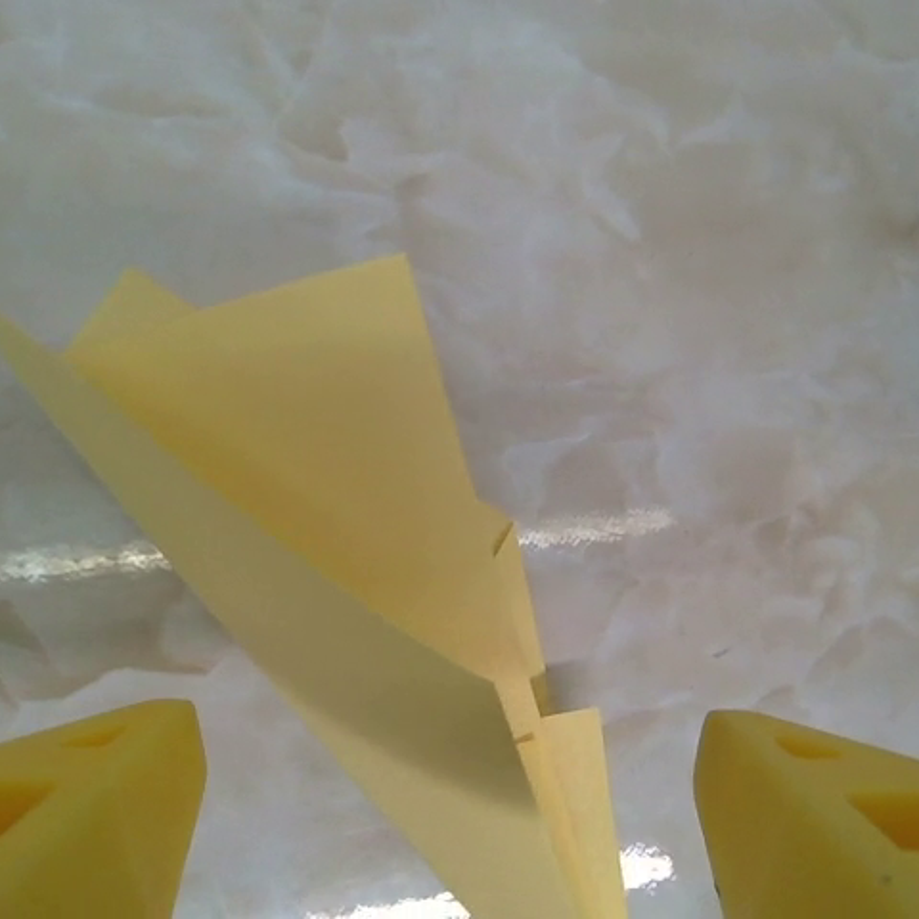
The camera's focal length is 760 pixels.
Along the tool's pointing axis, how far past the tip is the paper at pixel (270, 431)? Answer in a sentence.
Measured along the approach axis, the fingertips are short of the paper at pixel (270, 431) by 7.2 centimetres.
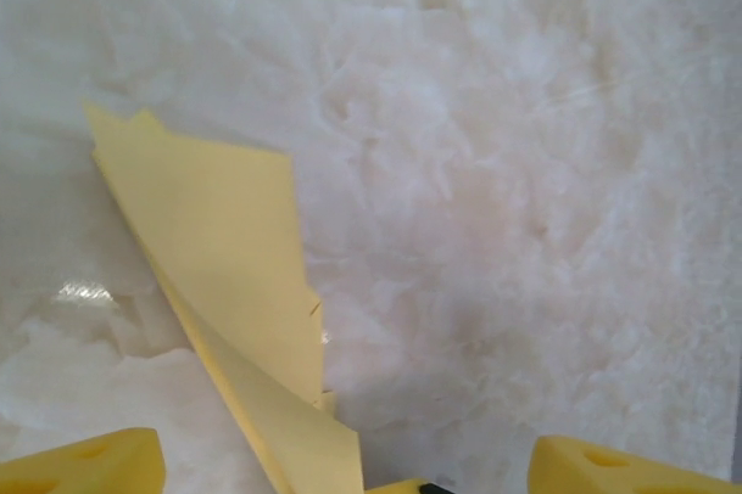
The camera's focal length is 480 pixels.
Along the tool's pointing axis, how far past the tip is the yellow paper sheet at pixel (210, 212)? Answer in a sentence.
Measured along the approach axis, the fingertips are short of the yellow paper sheet at pixel (210, 212) by 9.2 centimetres.
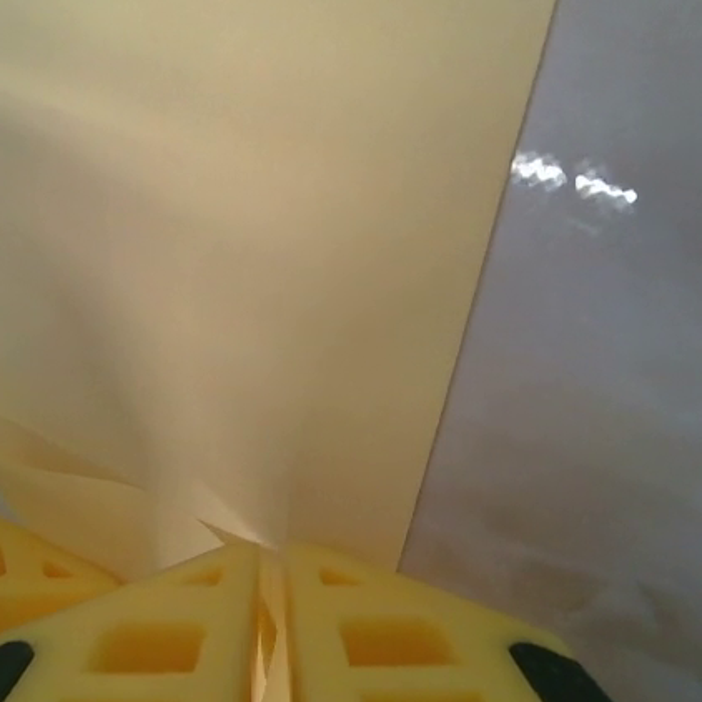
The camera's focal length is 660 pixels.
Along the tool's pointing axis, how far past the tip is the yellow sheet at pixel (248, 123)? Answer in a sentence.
Measured along the approach axis, the fingertips are short of the yellow sheet at pixel (248, 123) by 2.4 centimetres.
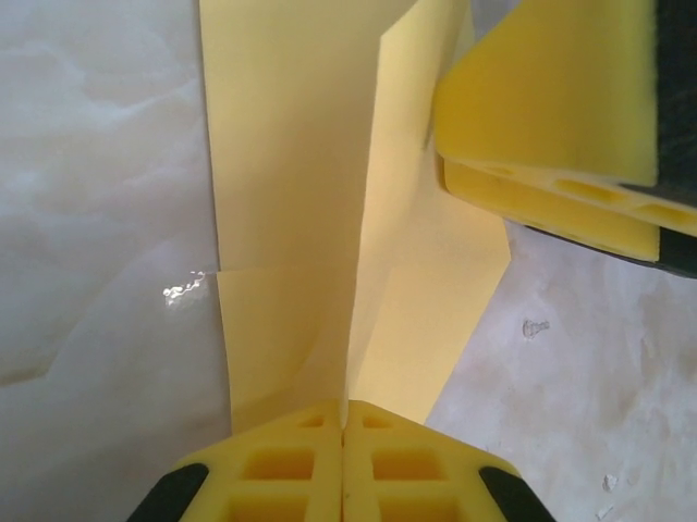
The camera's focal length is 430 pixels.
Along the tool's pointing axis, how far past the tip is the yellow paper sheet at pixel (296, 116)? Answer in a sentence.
Measured along the approach axis, the fingertips are short of the yellow paper sheet at pixel (296, 116) by 4.3 centimetres.
